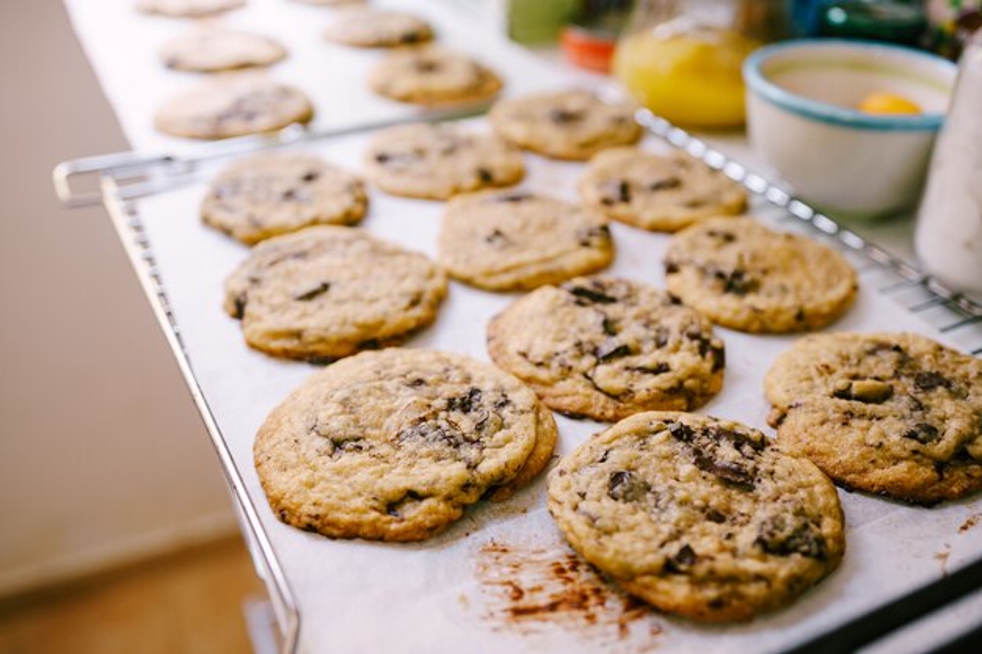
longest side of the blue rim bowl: 5.0 inches
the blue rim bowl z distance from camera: 32.4 inches
